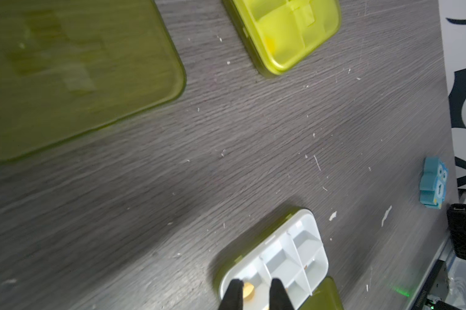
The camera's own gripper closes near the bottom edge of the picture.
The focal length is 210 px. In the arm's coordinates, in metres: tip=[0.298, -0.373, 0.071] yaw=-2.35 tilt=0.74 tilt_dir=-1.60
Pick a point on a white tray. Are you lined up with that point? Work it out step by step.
White tray: pixel (288, 257)
Spot straight below the gripper: (208, 257)
Offset right in the picture ≈ 0.056 m
Offset up in the picture ≈ -0.007 m
Picture right, in the arm's axes = (cos(yaw), sin(yaw)) = (cos(-2.35), sin(-2.35)) = (-0.703, -0.711)
Picture up, in the arm's axes = (-sin(yaw), cos(yaw)) = (0.711, -0.703)
Move = offset right · picture right + offset up · picture up = 0.056 · (-0.703, -0.711) + (-0.007) · (0.711, -0.703) = (-0.044, -0.035) m
Goal = tip + move = (0.298, -0.373) + (-0.044, -0.035) = (0.254, -0.408) m
Length of the move = √((-0.044)² + (-0.035)²) = 0.056 m
Lined up (within 0.02 m)? 0.056 ≥ 0.02, so no
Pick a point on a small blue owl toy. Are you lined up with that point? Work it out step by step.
Small blue owl toy: pixel (433, 182)
Spot straight below the gripper: (208, 257)
Offset right in the picture ≈ 0.356 m
Offset up in the picture ≈ 0.042 m
Picture right, in the arm's axes = (cos(yaw), sin(yaw)) = (cos(-2.35), sin(-2.35)) = (-0.703, -0.711)
Picture up, in the arm's axes = (-sin(yaw), cos(yaw)) = (0.711, -0.703)
Move = offset right · picture right + offset up · picture up = 0.356 · (-0.703, -0.711) + 0.042 · (0.711, -0.703) = (-0.220, -0.283) m
Goal = tip + move = (0.298, -0.373) + (-0.220, -0.283) = (0.078, -0.656) m
Length of the move = √((-0.220)² + (-0.283)²) = 0.358 m
Lined up (within 0.02 m)? 0.358 ≥ 0.02, so no
